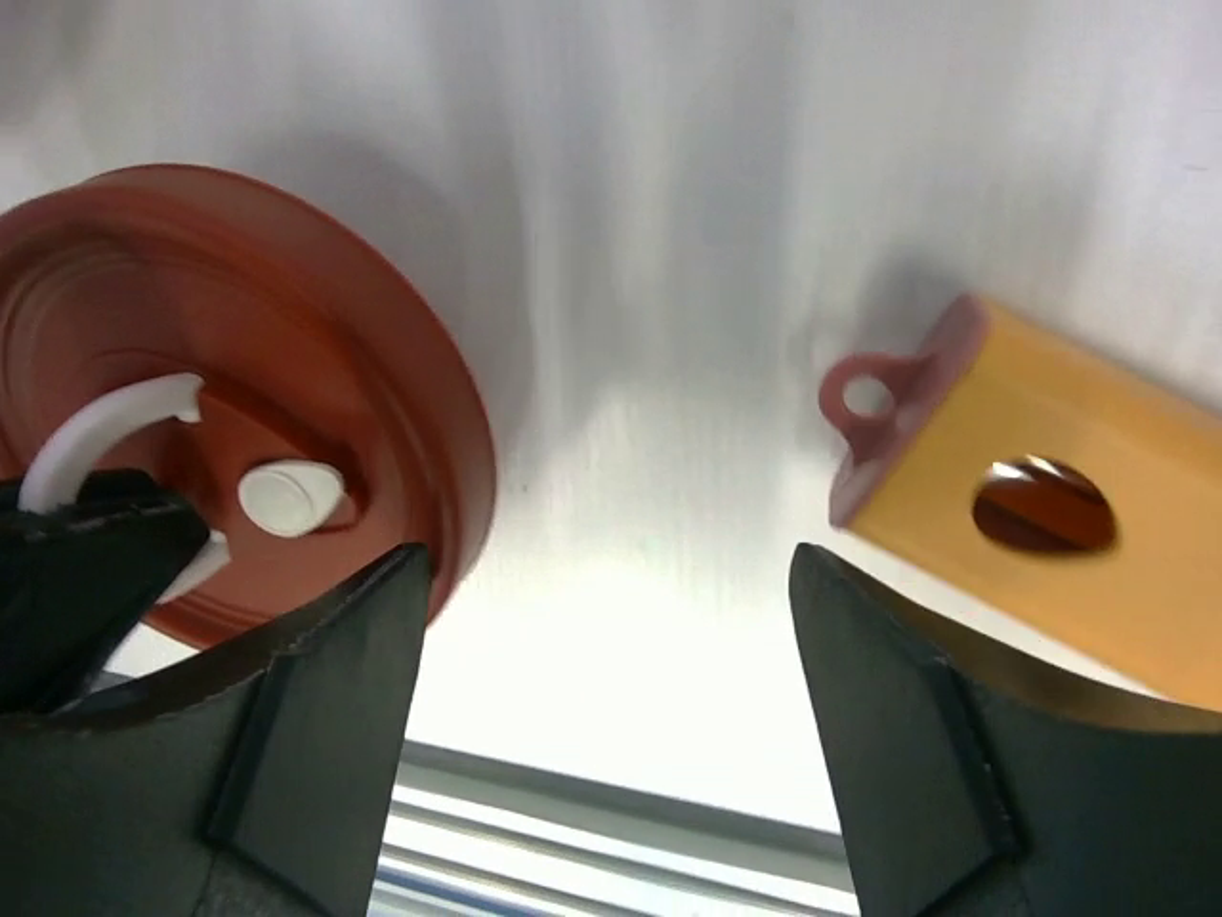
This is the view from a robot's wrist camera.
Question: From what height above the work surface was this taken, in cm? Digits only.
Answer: 16.7

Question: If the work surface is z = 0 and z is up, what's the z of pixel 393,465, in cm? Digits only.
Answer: 5.2

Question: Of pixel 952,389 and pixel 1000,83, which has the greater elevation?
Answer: pixel 952,389

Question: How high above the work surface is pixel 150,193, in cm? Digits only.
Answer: 5.6

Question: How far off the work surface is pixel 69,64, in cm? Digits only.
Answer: 0.0

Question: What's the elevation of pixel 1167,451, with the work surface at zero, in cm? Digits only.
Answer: 2.6

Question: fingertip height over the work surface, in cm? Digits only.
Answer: 4.8

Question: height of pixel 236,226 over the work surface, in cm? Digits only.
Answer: 5.5

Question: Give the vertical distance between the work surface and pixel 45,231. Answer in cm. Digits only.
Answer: 6.2

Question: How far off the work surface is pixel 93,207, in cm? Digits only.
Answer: 6.0

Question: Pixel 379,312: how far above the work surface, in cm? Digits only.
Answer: 4.6

